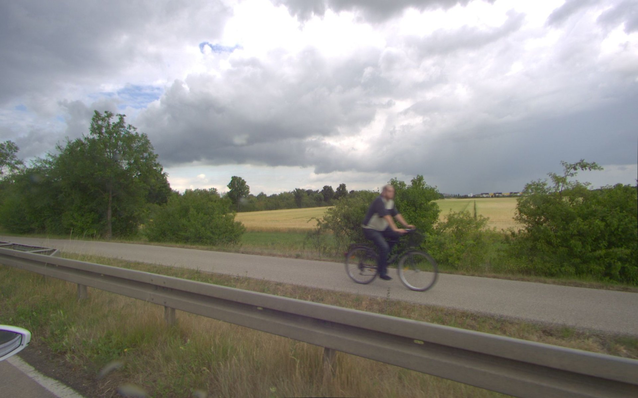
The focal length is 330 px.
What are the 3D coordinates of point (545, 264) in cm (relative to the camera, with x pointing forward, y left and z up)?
(716, -496, -125)

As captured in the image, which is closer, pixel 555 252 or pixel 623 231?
pixel 623 231

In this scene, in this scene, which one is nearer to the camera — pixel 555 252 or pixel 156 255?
pixel 555 252

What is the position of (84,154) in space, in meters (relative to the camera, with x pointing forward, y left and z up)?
(15.12, 10.90, 2.26)

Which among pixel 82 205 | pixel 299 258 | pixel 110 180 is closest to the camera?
pixel 299 258

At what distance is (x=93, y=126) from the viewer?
49.8ft

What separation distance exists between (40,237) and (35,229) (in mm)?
4871

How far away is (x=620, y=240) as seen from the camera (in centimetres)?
674

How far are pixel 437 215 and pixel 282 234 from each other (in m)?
17.5

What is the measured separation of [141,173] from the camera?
1891 cm

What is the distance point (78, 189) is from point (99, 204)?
112 cm

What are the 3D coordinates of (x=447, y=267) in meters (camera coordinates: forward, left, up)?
(7.95, -3.12, -1.48)

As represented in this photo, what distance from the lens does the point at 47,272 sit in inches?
190

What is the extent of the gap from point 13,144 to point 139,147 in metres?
15.8

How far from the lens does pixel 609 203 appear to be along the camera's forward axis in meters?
7.08

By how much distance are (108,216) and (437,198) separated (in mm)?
15936

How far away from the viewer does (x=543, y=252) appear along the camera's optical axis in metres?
7.70

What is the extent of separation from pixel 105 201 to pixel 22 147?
45.4ft

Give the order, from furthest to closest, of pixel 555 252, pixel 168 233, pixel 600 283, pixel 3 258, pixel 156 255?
pixel 168 233 > pixel 156 255 > pixel 555 252 > pixel 600 283 > pixel 3 258

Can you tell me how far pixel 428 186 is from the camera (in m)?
9.22

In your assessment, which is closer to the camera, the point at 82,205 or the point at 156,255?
the point at 156,255

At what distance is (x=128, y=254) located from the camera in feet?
34.1

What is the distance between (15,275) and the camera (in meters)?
6.06
